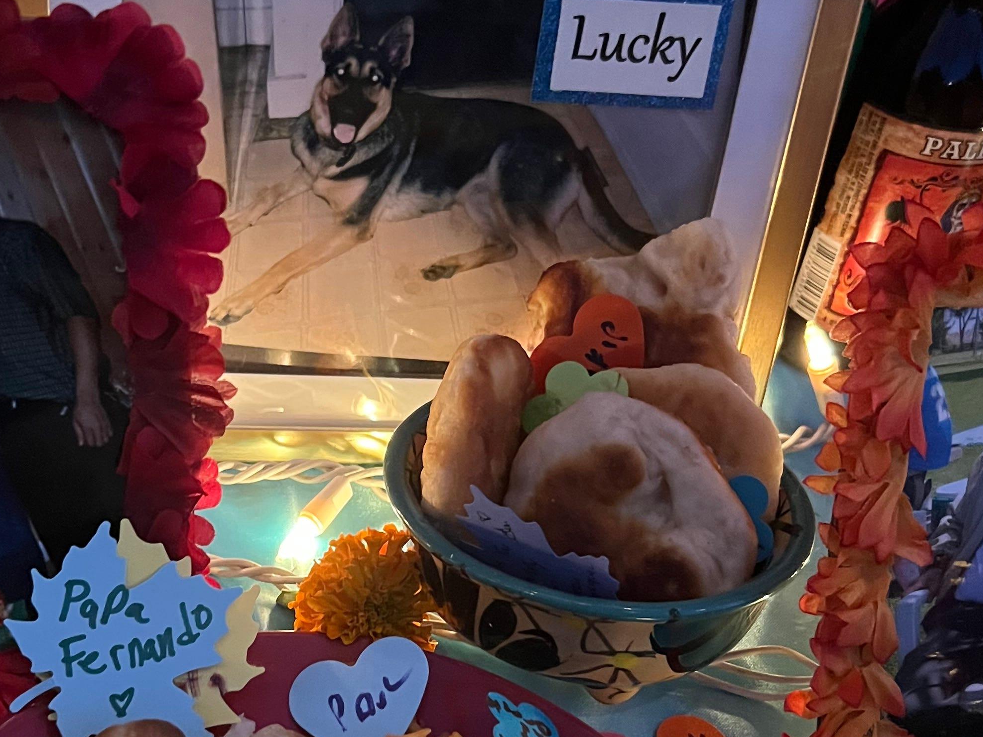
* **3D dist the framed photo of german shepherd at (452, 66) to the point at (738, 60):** 8.7 cm.
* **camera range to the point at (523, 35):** 55.3 cm.
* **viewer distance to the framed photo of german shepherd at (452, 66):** 55.5 cm.
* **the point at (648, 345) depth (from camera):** 55.3 cm.
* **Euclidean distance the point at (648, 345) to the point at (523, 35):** 9.7 cm.
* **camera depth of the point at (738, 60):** 56.7 cm.
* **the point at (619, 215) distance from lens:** 59.1 cm.
